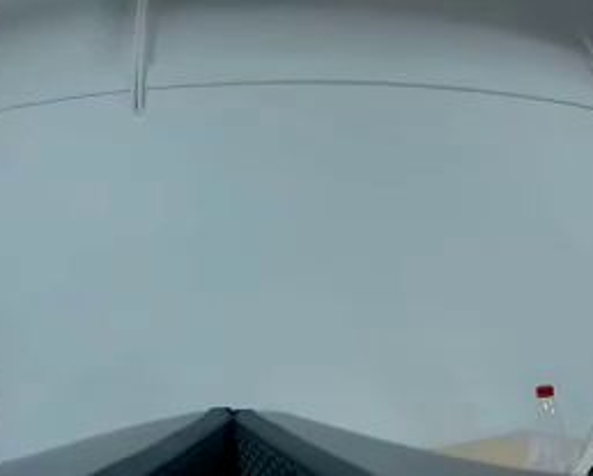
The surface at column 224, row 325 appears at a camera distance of 1003 millimeters.
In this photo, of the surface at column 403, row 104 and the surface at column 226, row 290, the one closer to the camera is the surface at column 226, row 290.
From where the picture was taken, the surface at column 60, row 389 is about 858 millimeters away.
